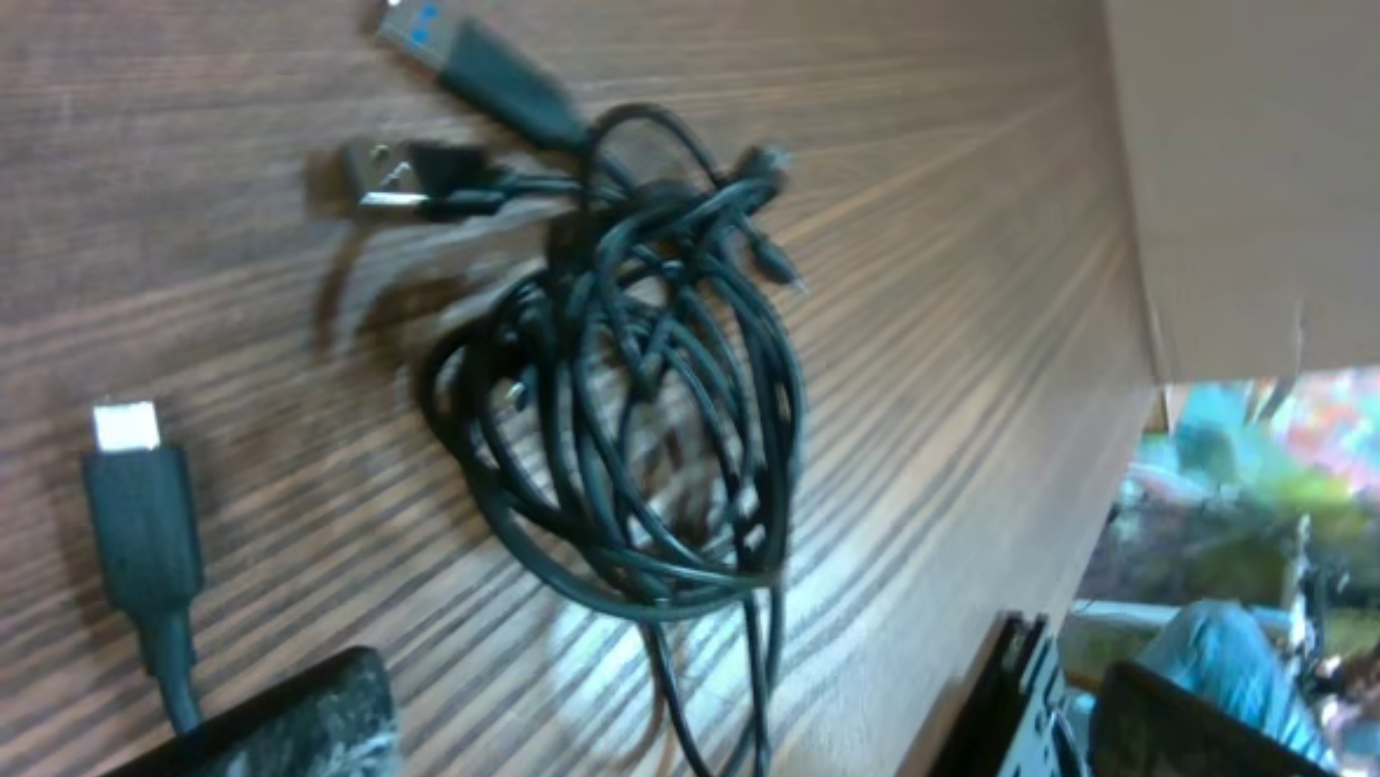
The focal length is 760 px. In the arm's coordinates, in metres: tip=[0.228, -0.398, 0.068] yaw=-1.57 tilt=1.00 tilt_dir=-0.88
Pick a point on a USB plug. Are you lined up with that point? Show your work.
USB plug: at (137, 484)
Where the gripper would land if lowered vertically: (415, 622)
Error right in the image ~ -0.047 m
Error up in the image ~ 0.025 m
Image right, in the arm's axes = (cos(yaw), sin(yaw)) = (cos(-1.57), sin(-1.57)) = (0.001, -1.000)
Image up, in the arm's axes = (-sin(yaw), cos(yaw)) = (1.000, 0.001)
Move = error right * image right + error up * image up = -0.047 * (0.001, -1.000) + 0.025 * (1.000, 0.001) = (0.025, 0.047) m
Target = tip + move = (0.228, -0.398) + (0.025, 0.047) = (0.253, -0.351) m
Distance to move = sqrt(0.025**2 + 0.047**2) = 0.053 m
Lined up (within 0.02 m)? 0.053 >= 0.02, so no
